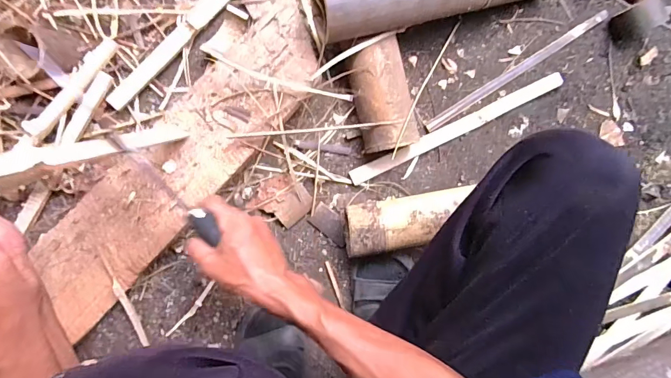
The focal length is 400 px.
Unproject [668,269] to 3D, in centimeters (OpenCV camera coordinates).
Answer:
(59.7, 14.4, 68.0)

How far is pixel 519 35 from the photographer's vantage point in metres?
0.65

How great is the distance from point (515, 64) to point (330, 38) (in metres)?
0.34

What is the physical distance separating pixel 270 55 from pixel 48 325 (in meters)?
0.41

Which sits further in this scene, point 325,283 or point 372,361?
point 325,283

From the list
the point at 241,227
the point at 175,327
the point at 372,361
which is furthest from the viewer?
the point at 175,327

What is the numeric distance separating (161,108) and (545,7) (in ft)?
2.12

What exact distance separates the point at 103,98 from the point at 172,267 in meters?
0.26

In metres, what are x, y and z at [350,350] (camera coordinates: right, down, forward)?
(0.015, 0.151, 0.375)

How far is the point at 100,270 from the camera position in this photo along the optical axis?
55.5 centimetres

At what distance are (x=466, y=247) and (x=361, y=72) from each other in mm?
302

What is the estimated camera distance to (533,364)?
1.162ft

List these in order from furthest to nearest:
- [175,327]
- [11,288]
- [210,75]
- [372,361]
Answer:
[175,327] → [210,75] → [372,361] → [11,288]

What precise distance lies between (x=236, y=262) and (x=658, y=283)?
73.2cm

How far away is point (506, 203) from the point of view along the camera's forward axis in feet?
1.12

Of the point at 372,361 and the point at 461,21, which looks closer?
the point at 372,361

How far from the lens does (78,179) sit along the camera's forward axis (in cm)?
57.5

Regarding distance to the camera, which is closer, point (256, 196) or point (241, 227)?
point (241, 227)

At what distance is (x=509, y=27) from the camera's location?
2.127 feet

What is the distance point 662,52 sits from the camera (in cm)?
68.5

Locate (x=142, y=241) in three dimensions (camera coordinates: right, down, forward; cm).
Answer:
(-25.8, 7.0, 55.2)

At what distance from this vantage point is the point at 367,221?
1.843ft

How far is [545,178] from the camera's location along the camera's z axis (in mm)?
312
